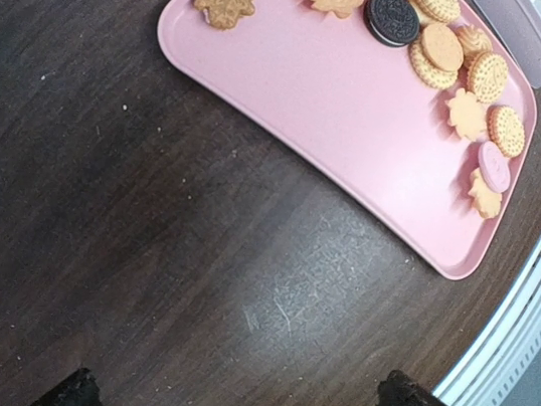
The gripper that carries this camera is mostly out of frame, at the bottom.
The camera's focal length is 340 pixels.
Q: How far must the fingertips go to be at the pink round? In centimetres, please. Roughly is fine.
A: The Euclidean distance from the gripper fingertips to the pink round is 27 centimeters.
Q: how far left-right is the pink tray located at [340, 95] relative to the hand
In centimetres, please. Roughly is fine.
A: The side-to-side move that centers the gripper on the pink tray is 7 centimeters to the right.
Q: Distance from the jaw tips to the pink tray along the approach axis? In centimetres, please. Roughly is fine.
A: Counting only the direction the gripper points, the pink tray is ahead of the jaw tips by 17 centimeters.
